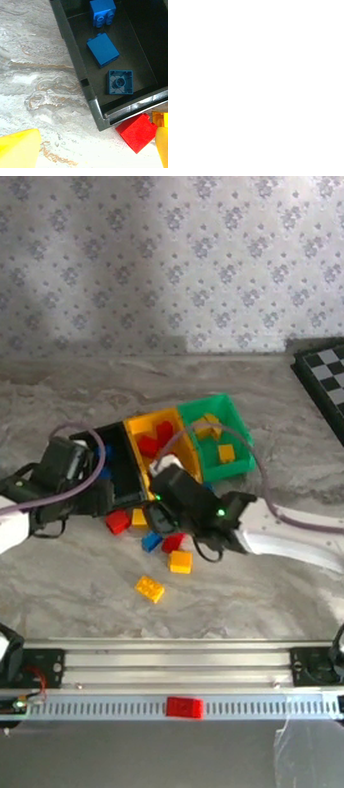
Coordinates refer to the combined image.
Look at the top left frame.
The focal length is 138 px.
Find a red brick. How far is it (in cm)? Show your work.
Position in the image: (137, 132)
Opposite edges: (125, 141), (149, 121)
Size in the image = sqrt((149 - 125)**2 + (141 - 121)**2) = 31 px
Physical size ~ 4.0 cm
Depth = focal length * physical size / size in the image = 138 * 4.0 / 31 = 17.8 cm
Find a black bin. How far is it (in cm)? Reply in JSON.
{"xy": [73, 59], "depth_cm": 12.6}
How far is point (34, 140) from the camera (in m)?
0.086
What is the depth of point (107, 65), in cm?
20.5
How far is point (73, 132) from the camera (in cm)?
19.2
